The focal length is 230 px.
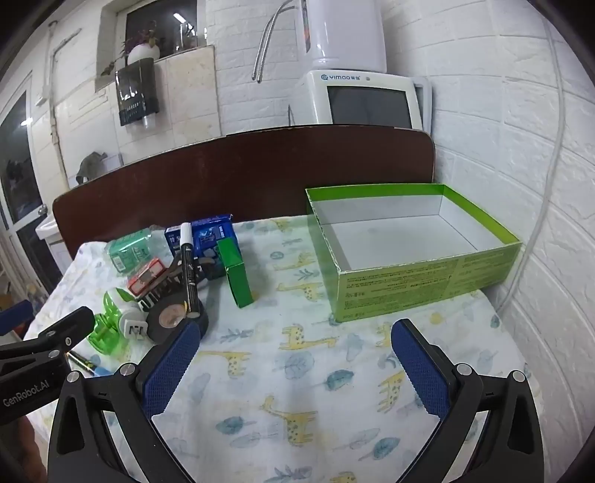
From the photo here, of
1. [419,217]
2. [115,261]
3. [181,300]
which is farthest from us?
[419,217]

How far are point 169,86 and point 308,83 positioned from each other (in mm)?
661

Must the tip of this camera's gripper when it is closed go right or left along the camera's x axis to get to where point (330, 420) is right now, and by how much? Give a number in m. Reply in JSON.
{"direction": "right", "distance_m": 0.026}

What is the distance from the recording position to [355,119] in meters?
0.34

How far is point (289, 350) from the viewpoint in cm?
20.4

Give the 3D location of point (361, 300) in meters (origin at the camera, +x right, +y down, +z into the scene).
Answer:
(0.062, 0.044, 0.209)

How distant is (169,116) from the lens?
2.198 ft

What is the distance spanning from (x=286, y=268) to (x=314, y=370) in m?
0.15

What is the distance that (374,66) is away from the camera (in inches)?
12.82

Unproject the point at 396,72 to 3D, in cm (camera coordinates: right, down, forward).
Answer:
(24.8, -44.8, 39.1)

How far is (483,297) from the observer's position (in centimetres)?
22.1

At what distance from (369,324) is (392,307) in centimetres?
3.0

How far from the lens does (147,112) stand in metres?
0.58

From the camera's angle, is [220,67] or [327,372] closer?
[327,372]

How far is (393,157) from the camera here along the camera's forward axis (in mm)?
342

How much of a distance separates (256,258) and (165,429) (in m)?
0.26

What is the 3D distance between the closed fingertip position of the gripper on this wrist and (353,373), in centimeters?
9.7

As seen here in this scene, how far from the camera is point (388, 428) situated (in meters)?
0.13

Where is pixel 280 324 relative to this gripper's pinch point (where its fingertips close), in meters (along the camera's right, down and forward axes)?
(-0.017, 0.037, 0.103)

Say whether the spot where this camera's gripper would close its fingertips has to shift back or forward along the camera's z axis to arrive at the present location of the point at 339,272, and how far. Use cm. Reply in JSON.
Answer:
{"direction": "forward", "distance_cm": 5.9}

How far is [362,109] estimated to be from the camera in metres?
0.34

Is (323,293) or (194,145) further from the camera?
(194,145)

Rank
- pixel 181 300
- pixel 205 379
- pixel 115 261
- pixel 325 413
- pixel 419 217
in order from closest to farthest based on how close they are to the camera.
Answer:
pixel 325 413 < pixel 205 379 < pixel 181 300 < pixel 115 261 < pixel 419 217

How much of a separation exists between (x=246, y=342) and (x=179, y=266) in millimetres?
130

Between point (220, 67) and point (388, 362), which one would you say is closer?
point (388, 362)

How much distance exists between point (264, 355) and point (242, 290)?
3.02 inches

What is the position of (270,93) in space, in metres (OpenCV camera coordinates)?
(-0.094, -0.594, 0.689)
